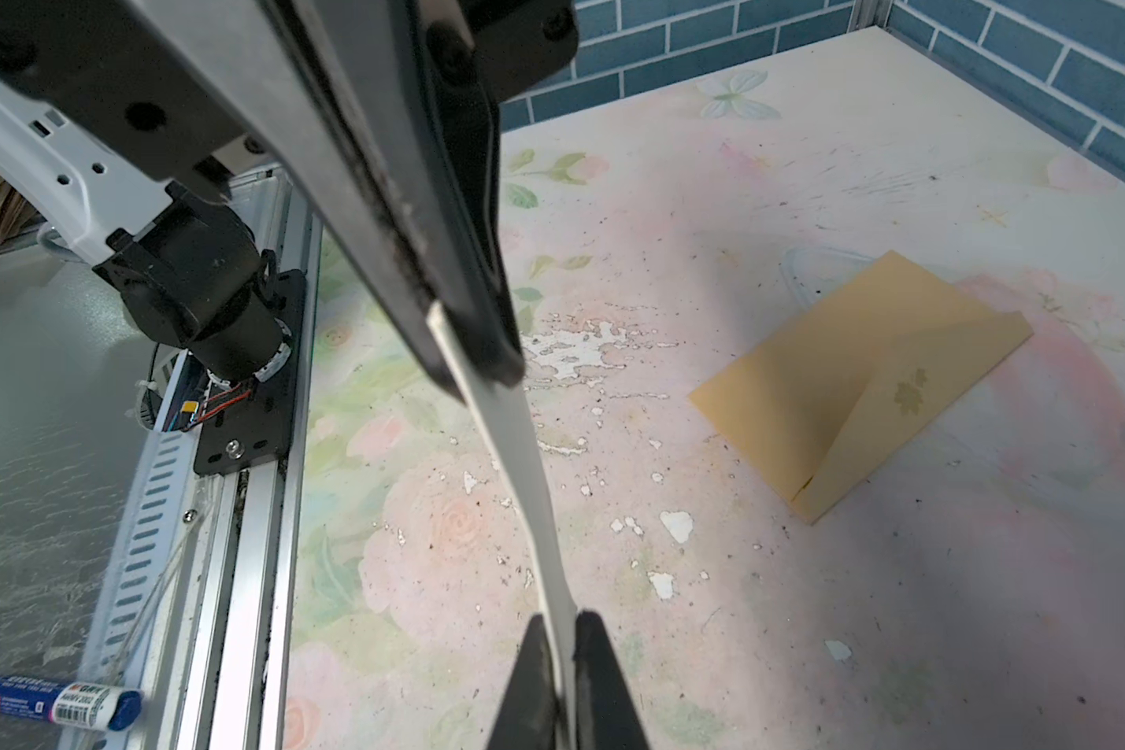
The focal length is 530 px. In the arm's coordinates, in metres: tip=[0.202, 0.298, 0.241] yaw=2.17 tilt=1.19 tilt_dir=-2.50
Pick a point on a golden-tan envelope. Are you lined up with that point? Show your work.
Golden-tan envelope: pixel (860, 375)
Going straight down, the gripper lands at: (551, 641)
Error right in the picture ≈ 0.193 m
Error up in the picture ≈ 0.203 m
Picture right, in the arm's axes = (cos(yaw), sin(yaw)) = (cos(2.17), sin(2.17)) = (-0.564, 0.826)
Picture up, in the arm's axes = (-sin(yaw), cos(yaw)) = (-0.826, -0.564)
Move = error right · picture right + error up · picture up = 0.193 · (-0.564, 0.826) + 0.203 · (-0.826, -0.564) = (-0.277, 0.045) m
New position = tip + move = (0.202, 0.298) + (-0.277, 0.045) = (-0.075, 0.343) m
Length of the move = √((-0.277)² + 0.045²) = 0.281 m
Lined up (within 0.02 m)? 0.281 ≥ 0.02, so no
